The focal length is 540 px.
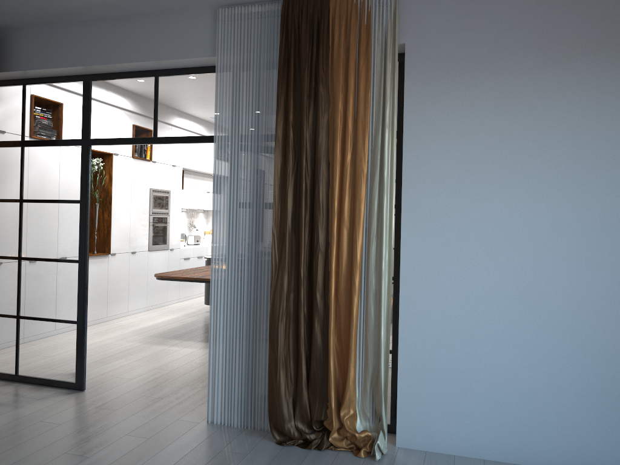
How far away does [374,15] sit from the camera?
362cm

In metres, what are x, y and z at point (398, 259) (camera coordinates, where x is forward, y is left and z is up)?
(3.81, -0.62, -0.29)

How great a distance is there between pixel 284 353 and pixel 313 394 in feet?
1.12

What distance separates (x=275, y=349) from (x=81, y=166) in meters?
2.39

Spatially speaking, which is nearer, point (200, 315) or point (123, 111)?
point (123, 111)

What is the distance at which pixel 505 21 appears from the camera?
3.42 metres

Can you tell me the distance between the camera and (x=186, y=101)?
14.2ft

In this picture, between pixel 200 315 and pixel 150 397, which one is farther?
pixel 200 315

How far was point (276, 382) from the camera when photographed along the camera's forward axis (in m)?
3.58

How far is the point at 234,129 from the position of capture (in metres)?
3.91

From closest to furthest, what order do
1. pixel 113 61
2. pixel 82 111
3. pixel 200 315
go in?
pixel 113 61
pixel 82 111
pixel 200 315

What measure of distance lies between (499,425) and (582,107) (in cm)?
205

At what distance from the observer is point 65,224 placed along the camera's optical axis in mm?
4651

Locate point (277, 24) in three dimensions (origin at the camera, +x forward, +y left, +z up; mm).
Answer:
(3825, 231, 1382)

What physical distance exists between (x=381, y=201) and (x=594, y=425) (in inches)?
73.7

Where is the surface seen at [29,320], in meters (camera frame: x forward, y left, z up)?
(4.75, 2.48, -0.90)

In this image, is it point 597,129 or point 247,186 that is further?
point 247,186

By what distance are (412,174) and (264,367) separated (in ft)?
5.56

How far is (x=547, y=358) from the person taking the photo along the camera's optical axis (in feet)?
10.9

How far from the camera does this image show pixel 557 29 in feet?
10.9

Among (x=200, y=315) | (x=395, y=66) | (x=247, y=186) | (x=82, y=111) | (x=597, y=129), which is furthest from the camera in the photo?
(x=200, y=315)

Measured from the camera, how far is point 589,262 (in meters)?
3.26

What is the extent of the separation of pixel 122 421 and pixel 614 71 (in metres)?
4.05
